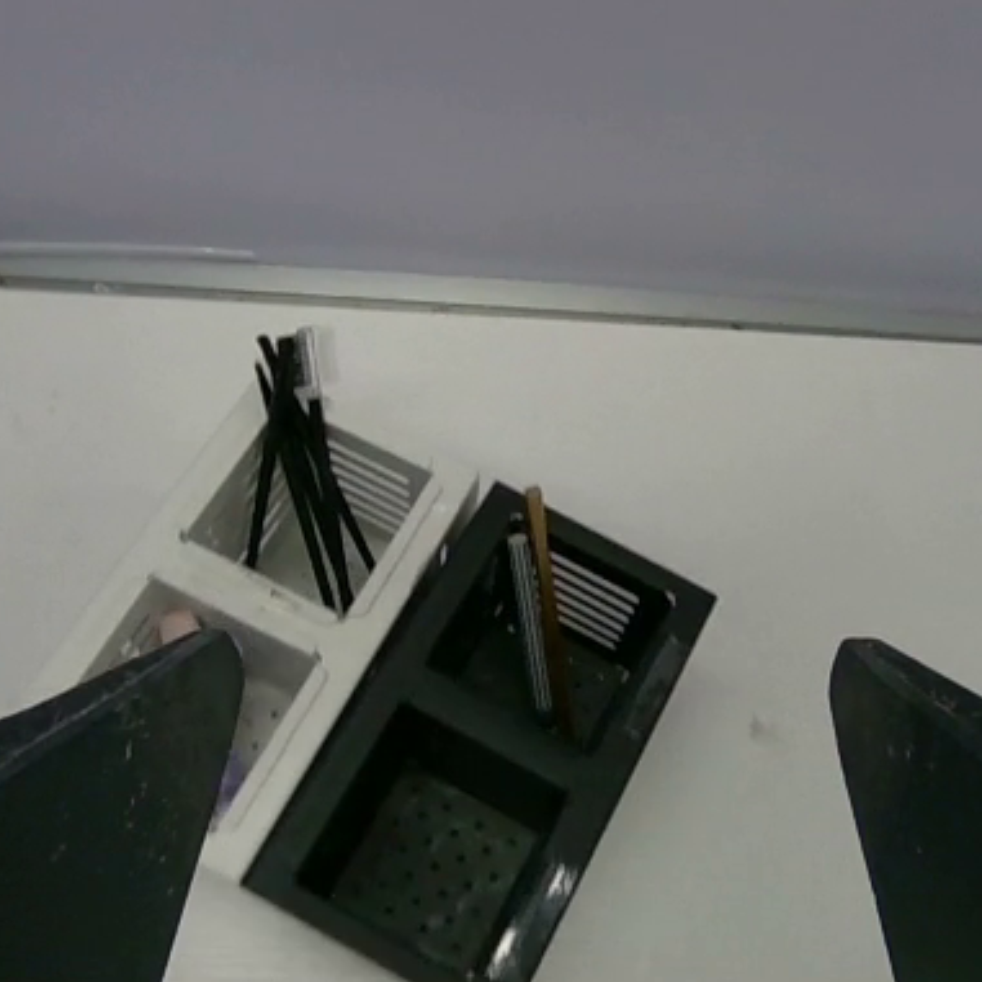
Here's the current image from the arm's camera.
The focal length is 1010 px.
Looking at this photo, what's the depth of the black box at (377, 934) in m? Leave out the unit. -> 0.352
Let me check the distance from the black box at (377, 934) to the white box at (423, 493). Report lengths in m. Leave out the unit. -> 0.173
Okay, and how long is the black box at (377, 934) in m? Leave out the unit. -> 0.183
